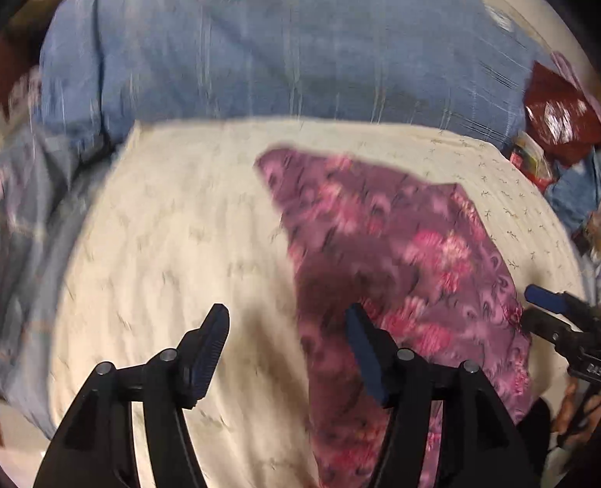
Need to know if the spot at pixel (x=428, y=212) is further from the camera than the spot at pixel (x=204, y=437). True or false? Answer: True
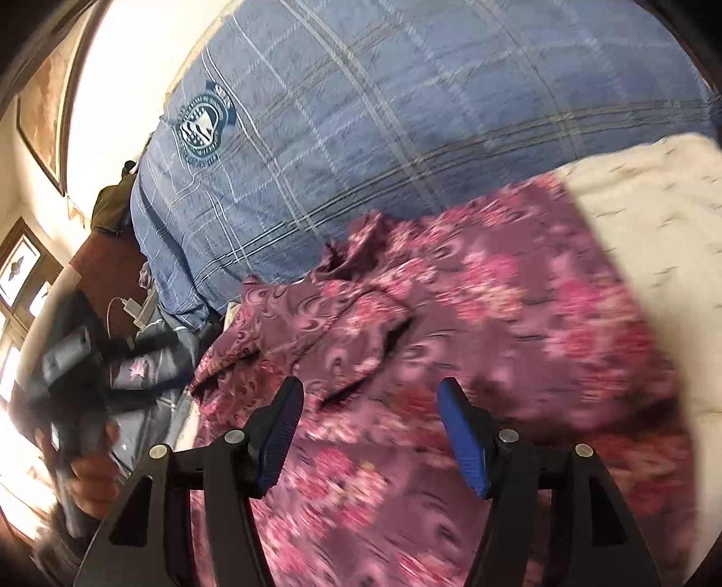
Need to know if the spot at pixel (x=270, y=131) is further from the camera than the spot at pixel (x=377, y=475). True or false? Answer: True
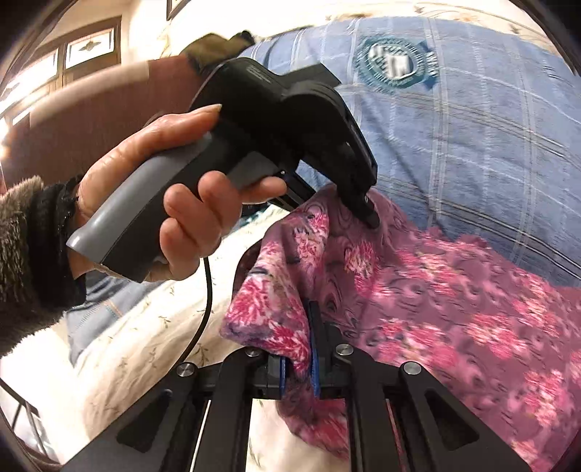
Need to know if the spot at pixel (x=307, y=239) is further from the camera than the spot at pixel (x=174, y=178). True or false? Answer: True
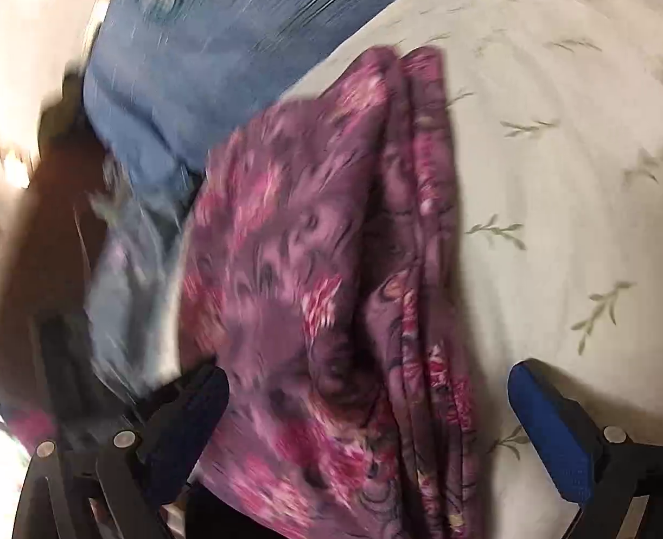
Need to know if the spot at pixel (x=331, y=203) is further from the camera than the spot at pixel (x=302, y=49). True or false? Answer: False
